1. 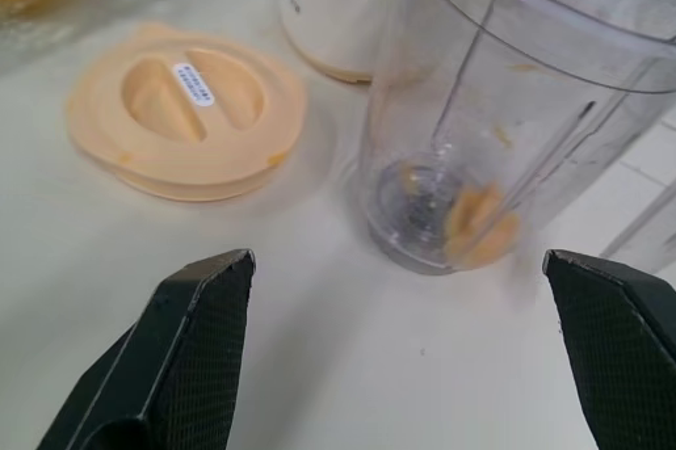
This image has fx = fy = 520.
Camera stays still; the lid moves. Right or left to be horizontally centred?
right

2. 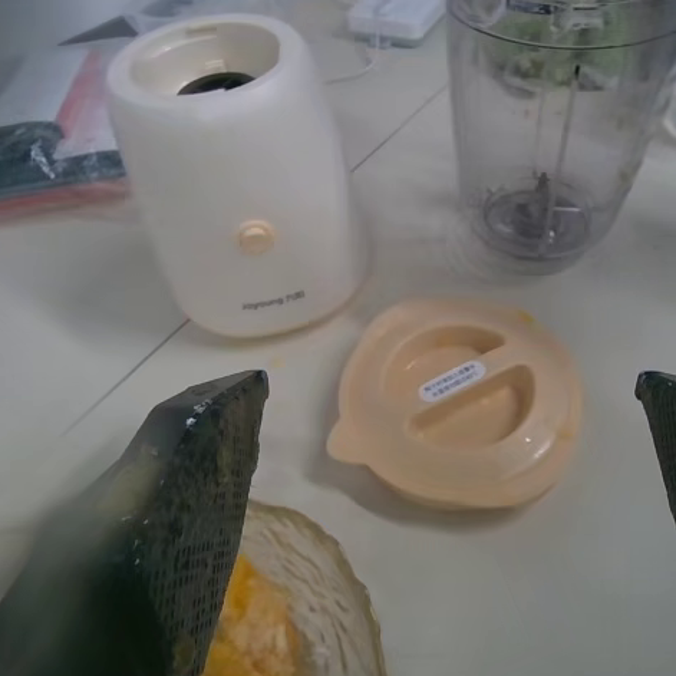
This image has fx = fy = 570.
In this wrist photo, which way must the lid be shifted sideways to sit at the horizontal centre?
left

